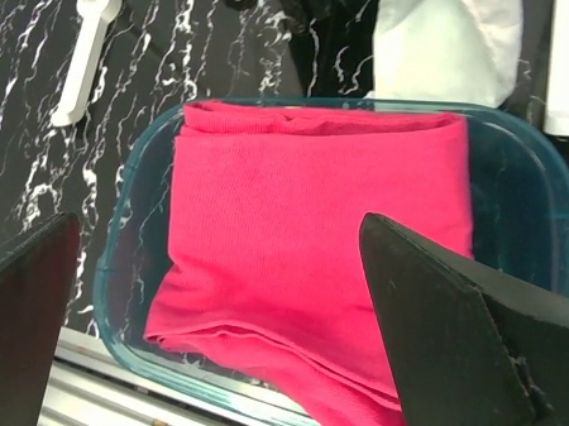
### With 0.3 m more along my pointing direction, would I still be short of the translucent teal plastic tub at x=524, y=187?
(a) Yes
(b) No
b

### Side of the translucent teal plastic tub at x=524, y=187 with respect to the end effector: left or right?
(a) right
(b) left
a

